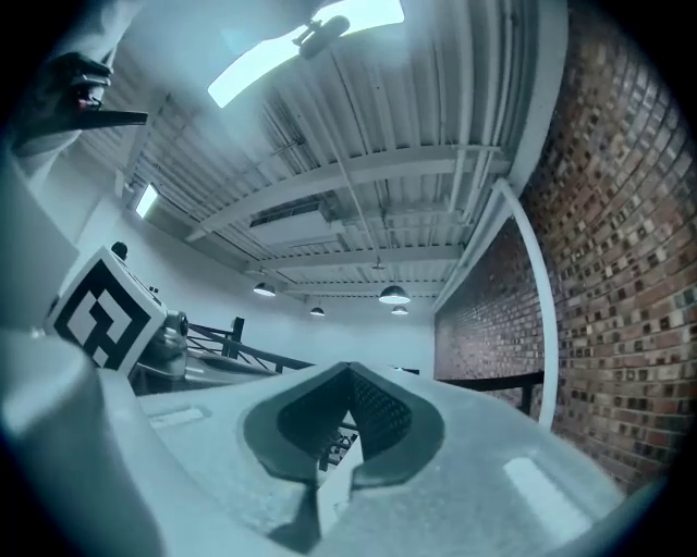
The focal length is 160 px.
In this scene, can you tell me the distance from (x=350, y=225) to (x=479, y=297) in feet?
7.213

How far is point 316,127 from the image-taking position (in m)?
1.272

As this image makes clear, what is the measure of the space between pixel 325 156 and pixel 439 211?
1519 mm

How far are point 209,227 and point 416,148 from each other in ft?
11.328

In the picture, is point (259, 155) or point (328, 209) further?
point (328, 209)

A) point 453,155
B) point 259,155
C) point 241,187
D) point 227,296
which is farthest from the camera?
point 227,296

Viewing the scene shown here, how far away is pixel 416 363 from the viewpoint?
537.4 cm

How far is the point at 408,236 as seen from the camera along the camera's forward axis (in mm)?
2832

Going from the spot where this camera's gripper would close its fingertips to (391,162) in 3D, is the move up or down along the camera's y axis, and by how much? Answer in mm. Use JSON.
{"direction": "up", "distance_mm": 1165}

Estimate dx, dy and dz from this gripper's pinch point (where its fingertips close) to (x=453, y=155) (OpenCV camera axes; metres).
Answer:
(0.978, -1.211, 1.048)

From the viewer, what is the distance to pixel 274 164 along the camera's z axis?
1.678 meters

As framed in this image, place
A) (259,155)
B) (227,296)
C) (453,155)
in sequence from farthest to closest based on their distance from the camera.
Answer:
(227,296) → (259,155) → (453,155)

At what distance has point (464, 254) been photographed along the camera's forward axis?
2.255 meters

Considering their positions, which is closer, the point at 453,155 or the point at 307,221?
the point at 453,155

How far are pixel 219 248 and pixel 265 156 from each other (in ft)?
11.307

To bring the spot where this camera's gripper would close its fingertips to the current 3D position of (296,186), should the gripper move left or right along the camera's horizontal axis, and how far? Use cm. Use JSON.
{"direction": "left", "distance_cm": 59.6}

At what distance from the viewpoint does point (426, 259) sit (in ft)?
9.539

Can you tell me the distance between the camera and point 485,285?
189.3cm

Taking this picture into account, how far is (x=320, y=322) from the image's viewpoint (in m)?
6.372

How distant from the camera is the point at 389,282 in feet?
16.540

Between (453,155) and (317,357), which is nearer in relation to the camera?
(453,155)

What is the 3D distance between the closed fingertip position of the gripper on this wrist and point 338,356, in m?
6.498

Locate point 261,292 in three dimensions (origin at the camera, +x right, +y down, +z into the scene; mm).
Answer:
(-2066, 307, 3613)

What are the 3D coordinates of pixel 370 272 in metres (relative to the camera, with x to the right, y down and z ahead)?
(0.608, -0.187, 4.569)

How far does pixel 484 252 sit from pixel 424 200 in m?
1.115

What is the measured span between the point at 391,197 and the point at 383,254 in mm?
1324

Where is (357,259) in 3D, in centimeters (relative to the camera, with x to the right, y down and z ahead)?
(17.7, -40.7, 335.2)
